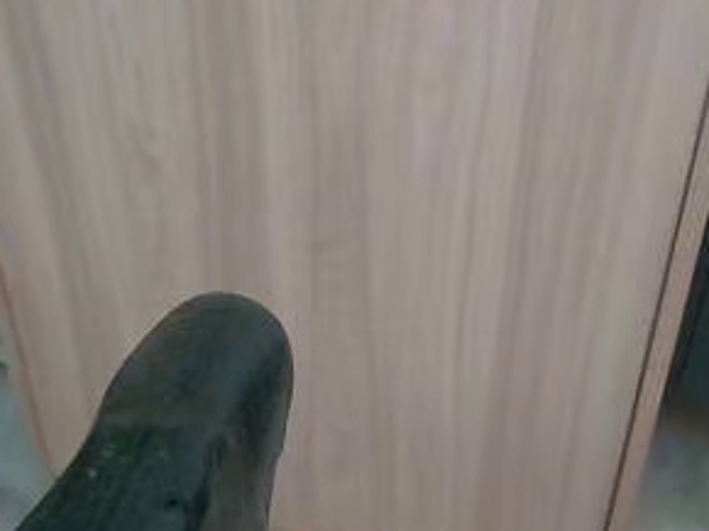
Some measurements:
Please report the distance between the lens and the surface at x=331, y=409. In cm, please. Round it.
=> Close to 83 centimeters.
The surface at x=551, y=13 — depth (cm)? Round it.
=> About 58 centimeters.
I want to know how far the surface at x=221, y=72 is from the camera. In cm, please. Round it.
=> About 68 centimeters from the camera.
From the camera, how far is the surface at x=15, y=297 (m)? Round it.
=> Roughly 0.88 meters.
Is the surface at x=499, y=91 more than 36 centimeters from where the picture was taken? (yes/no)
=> yes
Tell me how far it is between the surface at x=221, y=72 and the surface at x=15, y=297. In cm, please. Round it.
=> Somewhere around 32 centimeters.
